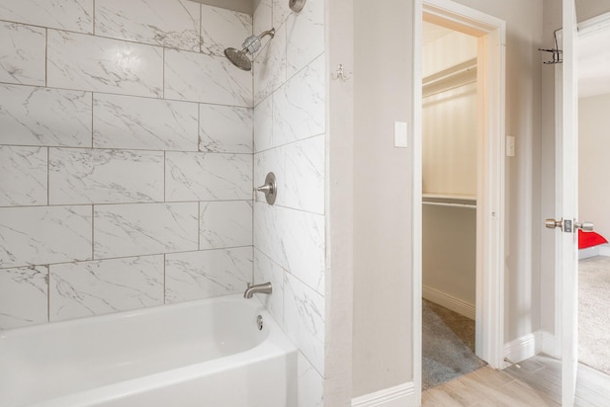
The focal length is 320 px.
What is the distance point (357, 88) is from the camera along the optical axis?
4.84 ft

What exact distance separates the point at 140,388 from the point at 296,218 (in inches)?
34.5

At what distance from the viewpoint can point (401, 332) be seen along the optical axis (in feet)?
5.30

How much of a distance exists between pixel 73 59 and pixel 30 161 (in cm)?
59

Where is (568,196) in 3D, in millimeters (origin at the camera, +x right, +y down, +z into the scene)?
(1210, -34, 1446)

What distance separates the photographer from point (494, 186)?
195 centimetres

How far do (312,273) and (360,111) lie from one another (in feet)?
2.56

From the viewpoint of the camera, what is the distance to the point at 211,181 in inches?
80.2

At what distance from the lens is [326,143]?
1.20m

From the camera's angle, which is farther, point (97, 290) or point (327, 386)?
point (97, 290)

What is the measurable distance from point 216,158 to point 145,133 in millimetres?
423

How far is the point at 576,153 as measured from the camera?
4.94 ft

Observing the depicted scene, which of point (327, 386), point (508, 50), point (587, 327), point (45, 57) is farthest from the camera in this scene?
point (587, 327)

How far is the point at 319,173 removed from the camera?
1.25 metres

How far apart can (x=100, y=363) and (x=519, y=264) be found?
2.59 m

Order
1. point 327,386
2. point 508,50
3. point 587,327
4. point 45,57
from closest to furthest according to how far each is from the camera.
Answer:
point 327,386, point 45,57, point 508,50, point 587,327

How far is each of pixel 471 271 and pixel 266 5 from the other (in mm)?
2506

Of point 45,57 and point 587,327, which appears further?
point 587,327

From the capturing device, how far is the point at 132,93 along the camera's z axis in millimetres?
1822

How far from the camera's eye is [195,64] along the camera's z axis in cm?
197

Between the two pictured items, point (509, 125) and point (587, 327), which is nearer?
point (509, 125)

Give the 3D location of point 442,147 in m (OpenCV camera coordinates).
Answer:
(1.29, -0.52, 2.96)

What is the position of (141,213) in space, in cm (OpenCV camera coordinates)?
(-97, 6, 187)
